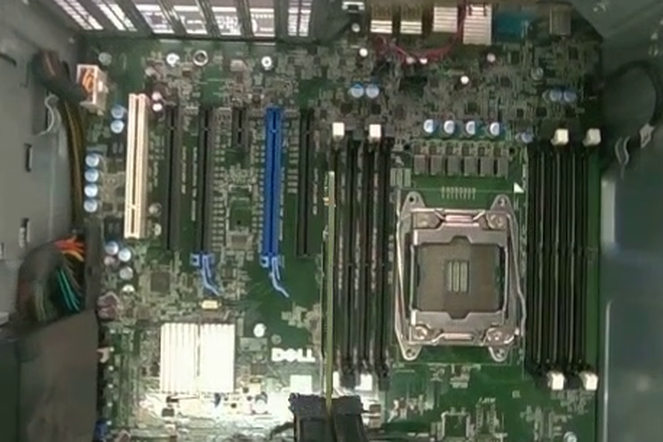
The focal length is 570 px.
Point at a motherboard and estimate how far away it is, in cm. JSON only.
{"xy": [359, 213], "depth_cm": 35.2}
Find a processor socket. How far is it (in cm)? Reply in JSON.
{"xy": [459, 290], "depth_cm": 35.1}
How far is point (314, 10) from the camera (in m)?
0.300
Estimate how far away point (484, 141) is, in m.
0.357
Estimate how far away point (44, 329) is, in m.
0.257
